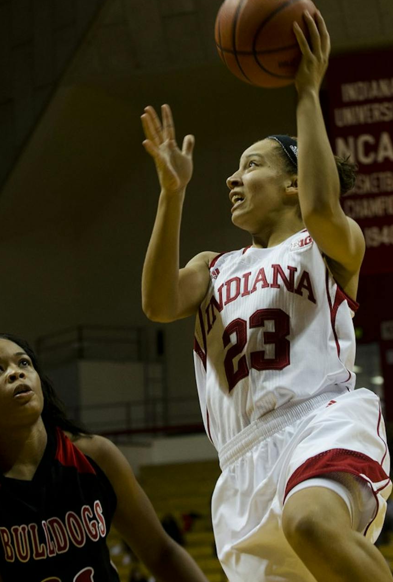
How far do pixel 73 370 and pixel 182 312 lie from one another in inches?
475

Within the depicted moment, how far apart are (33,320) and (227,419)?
13601 mm

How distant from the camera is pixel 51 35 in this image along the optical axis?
13.5 meters

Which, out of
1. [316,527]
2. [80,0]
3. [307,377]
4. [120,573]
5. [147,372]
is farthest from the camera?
[147,372]

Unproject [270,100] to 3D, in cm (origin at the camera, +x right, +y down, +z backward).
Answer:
(111, -286, -1516)

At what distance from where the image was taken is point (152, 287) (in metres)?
3.10

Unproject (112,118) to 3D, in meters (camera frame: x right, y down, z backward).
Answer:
(-1.24, -2.53, -14.82)

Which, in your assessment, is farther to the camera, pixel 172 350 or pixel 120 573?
pixel 172 350

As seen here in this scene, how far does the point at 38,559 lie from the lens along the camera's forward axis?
2919mm

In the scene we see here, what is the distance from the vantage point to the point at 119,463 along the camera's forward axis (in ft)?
10.4

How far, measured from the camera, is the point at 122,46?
42.4 feet

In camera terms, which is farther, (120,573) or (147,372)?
(147,372)

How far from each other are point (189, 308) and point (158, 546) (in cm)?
76

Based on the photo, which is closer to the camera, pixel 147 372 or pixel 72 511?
pixel 72 511

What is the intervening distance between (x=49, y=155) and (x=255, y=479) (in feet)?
40.4

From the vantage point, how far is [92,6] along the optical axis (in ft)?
42.2

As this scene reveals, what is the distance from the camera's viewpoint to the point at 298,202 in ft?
11.2

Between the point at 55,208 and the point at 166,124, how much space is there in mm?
13715

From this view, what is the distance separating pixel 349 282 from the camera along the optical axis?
3180mm

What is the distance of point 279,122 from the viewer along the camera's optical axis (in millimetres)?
15308

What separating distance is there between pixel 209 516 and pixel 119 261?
239 inches

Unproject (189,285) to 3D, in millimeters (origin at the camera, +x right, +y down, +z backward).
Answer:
(-22, -16, -3293)

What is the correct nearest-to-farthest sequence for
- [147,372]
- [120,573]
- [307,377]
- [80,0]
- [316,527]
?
1. [316,527]
2. [307,377]
3. [120,573]
4. [80,0]
5. [147,372]
